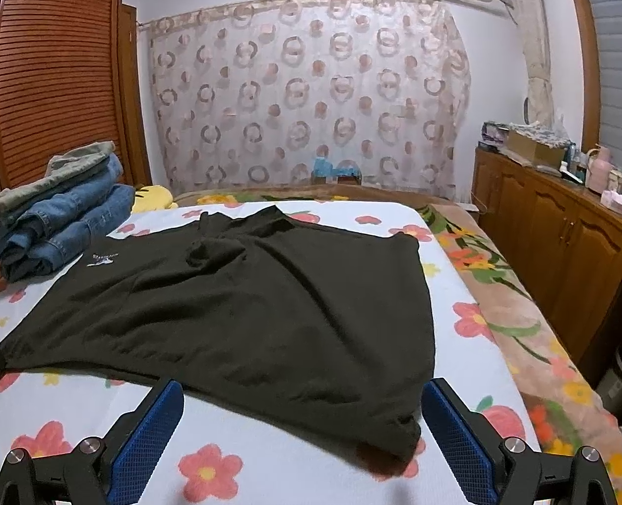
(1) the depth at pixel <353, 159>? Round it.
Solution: approx. 204 cm
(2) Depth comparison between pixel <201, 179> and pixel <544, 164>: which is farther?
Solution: pixel <201, 179>
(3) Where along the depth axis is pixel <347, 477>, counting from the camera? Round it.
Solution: approx. 12 cm
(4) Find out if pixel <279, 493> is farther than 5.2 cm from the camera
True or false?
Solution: true
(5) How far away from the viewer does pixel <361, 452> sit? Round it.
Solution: approx. 13 cm
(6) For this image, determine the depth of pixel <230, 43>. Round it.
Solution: approx. 174 cm
